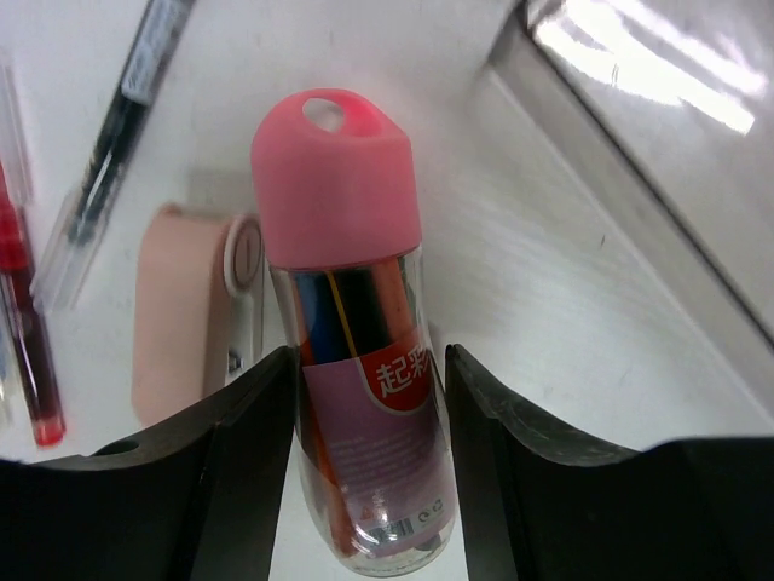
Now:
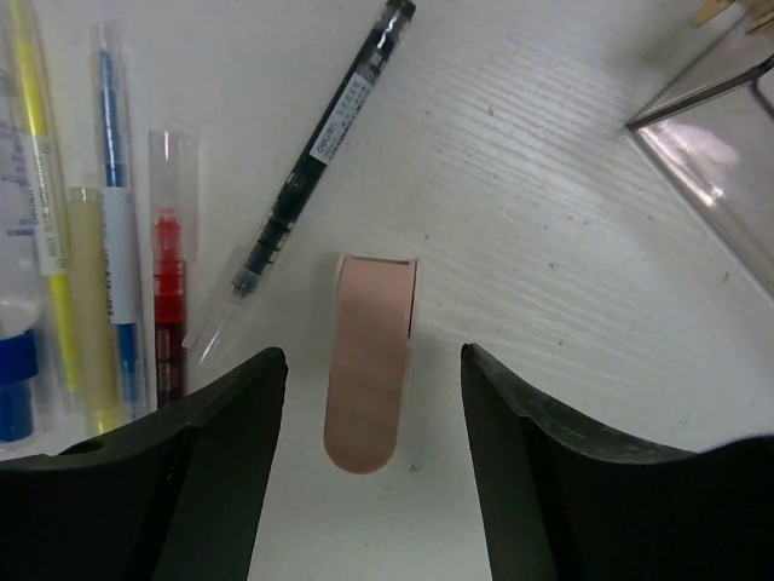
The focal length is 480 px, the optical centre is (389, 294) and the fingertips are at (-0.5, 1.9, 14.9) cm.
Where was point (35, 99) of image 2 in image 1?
out of view
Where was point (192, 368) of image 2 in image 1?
[45, 315]
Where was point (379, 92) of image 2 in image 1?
[198, 15]
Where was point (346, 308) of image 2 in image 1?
[147, 269]
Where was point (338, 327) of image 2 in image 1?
[139, 289]
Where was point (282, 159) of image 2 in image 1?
[105, 92]
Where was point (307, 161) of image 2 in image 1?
[122, 100]
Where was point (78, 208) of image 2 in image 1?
out of view
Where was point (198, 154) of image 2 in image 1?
[16, 86]
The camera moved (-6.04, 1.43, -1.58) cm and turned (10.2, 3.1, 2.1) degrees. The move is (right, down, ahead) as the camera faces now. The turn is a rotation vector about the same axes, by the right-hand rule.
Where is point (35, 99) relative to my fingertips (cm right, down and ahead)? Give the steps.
In image 1: out of view, so can't triangulate
Estimated depth ≈ 16.4 cm
Right of the camera ≈ -12.3 cm
Down from the camera ≈ -6.7 cm
From the fingertips = (right, down, depth) - fingertips = (-12.3, -6.7, 16.4) - (-0.5, 1.9, 14.9) = (-11.8, -8.6, 1.5) cm
Between the fingers? no
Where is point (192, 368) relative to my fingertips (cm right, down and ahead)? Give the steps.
In image 1: (45, 315)
Lens distortion: small
Without the rotation = (45, 315) rotated by (-10.2, -3.1, -2.1) degrees = (-3, 419)
Disparity in x = -3 - 192 = -195 px
Pixels from centre = -3 - 389 = -392 px
Depth = (focal length × move right - pixels from centre × move ahead) / disparity = (480 × (-6.04) - (-392) × (-1.58)) / (-195) = (-2899.2 - 619.36) / (-195) = -3518.56 / (-195) = 18.0 cm
Right of the camera = (x - centre x) × depth / focal length = (192 - 389) × 18.0 / 480 = -7.4 cm
Down from the camera = (y - centre y) × depth / focal length = (368 - 294) × 18.0 / 480 = 2.8 cm
From the fingertips = (right, down, depth) - fingertips = (-7.4, 2.8, 18.0) - (-0.5, 1.9, 14.9) = (-6.9, 0.9, 3.1) cm
Between the fingers? no
